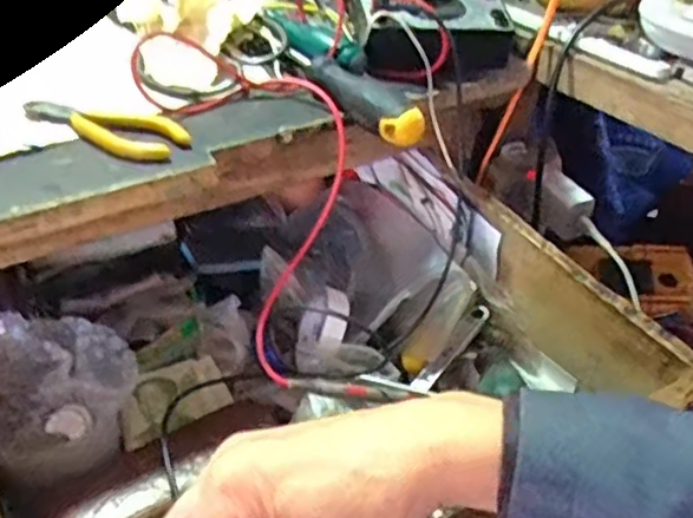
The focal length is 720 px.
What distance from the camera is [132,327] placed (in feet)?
1.599

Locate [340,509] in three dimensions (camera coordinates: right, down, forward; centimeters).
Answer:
(-0.2, 9.8, 28.2)

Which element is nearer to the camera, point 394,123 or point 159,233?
point 394,123

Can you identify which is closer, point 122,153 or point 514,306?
point 122,153

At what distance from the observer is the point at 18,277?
49.8 centimetres

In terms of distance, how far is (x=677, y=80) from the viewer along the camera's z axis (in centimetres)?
50.3

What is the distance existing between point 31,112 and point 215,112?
0.109 m

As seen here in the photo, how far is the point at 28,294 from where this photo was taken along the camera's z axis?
0.490 metres

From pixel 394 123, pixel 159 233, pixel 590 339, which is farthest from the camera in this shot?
pixel 159 233

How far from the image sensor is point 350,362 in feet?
1.606

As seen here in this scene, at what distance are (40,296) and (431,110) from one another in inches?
11.75

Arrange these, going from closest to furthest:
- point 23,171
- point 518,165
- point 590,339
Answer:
point 23,171
point 590,339
point 518,165

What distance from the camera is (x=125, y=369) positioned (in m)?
0.433

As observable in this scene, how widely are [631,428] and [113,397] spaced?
29.2cm

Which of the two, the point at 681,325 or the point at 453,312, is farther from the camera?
the point at 681,325

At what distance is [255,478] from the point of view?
0.288m

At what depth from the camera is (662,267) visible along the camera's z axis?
832 mm

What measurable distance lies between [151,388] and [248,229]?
155mm

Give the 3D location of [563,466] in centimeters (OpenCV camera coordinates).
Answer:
(8.6, 8.3, 28.6)

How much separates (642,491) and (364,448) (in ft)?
0.362

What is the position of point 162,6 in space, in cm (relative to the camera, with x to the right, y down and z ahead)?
(-13.0, -17.8, 50.6)

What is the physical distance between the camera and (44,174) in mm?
389

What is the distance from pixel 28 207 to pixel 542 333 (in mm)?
356
